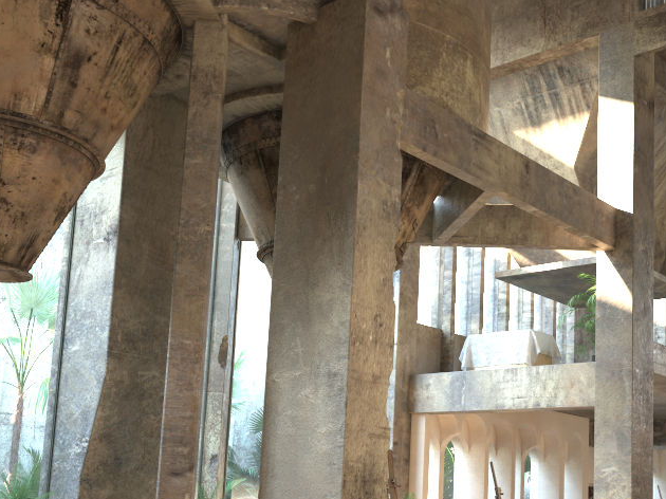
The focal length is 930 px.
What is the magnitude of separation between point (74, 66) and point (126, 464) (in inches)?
181

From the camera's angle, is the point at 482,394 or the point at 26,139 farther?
the point at 482,394

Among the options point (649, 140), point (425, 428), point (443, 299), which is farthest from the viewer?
point (443, 299)

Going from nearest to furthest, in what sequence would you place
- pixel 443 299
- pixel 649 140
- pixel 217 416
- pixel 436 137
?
pixel 436 137
pixel 217 416
pixel 649 140
pixel 443 299

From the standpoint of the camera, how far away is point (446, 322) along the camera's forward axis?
18074 mm

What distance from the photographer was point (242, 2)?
31.0 ft

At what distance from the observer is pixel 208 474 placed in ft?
45.2

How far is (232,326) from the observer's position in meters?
14.6

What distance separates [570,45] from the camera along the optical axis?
15986 mm

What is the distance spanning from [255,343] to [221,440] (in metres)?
44.5

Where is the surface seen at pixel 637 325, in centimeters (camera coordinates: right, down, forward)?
(462, 114, 1391)

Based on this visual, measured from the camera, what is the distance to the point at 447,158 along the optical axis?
37.1ft

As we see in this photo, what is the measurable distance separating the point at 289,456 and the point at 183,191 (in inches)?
110

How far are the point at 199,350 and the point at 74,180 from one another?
208 cm

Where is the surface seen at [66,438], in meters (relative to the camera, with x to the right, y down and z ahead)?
(-3.12, 2.20, 10.74)

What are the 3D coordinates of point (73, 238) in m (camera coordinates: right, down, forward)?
(-3.17, -0.12, 11.58)

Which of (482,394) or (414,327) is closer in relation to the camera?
(482,394)

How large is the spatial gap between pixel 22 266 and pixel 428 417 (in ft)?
31.0

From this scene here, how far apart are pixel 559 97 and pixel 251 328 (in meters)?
42.5

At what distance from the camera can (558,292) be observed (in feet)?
62.8

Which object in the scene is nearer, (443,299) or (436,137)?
(436,137)

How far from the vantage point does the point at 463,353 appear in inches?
674

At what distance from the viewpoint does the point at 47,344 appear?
46.6 m
